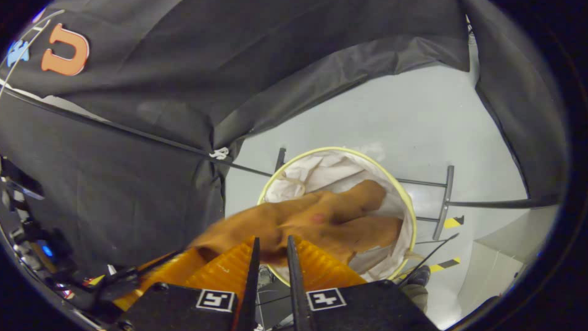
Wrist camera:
Does the gap between the lens and pixel (398,60) exceed 49 centimeters? (Y/N)
=> Y
In the actual world, pixel (257,96) is how far from pixel (366,82)?
=> 62.7 centimeters
Depth of pixel (366,82) from the viewer?
=> 88.7 centimeters
Depth of pixel (239,16) from the viewer?
=> 46.1 centimeters
Find the depth of pixel (436,180).
=> 63.6 centimeters
